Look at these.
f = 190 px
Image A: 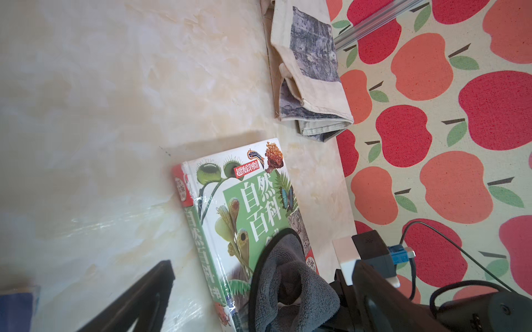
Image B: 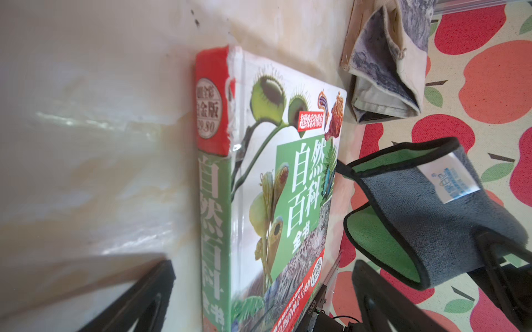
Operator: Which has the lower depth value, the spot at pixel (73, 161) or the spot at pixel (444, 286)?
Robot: spot at pixel (73, 161)
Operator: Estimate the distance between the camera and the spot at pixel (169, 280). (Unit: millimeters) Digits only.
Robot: 91
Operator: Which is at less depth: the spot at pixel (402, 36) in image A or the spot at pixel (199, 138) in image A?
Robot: spot at pixel (199, 138) in image A
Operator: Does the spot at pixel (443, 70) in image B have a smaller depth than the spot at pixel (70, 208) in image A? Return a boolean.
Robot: False
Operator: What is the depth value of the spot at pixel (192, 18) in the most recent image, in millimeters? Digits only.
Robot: 83
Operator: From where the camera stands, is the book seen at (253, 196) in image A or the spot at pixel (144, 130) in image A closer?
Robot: spot at pixel (144, 130) in image A
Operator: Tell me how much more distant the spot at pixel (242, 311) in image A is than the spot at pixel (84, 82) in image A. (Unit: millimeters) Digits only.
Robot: 41
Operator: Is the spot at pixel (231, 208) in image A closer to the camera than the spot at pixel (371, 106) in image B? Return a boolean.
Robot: True
